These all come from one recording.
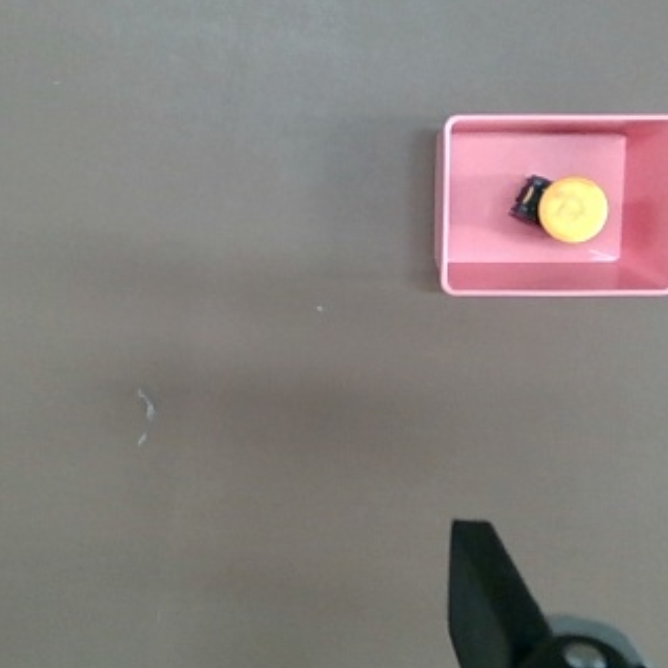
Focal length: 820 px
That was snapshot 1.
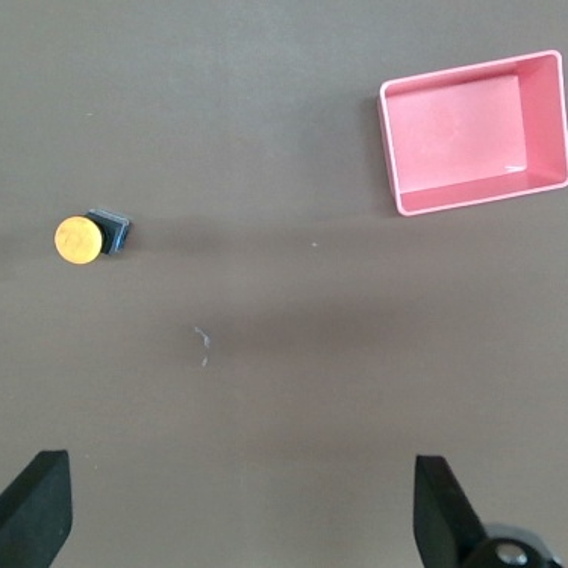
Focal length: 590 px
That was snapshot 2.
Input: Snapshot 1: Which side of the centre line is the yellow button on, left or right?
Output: Right
